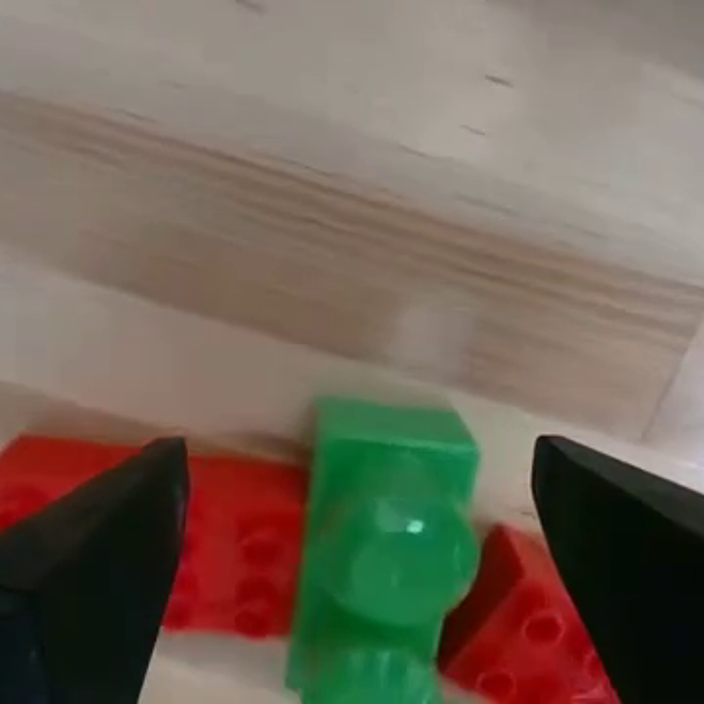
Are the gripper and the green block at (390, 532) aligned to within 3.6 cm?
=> Yes.
